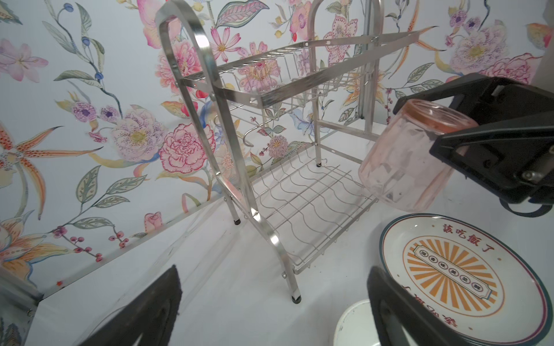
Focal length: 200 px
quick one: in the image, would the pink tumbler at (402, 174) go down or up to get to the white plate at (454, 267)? down
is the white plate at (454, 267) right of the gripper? yes
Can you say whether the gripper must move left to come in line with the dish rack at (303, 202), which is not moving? no
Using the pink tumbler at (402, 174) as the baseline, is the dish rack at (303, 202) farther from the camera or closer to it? farther
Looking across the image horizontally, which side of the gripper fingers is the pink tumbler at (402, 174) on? right
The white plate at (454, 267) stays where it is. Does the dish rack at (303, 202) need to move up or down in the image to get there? down
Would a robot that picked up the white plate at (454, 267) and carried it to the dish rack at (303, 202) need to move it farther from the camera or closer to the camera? farther
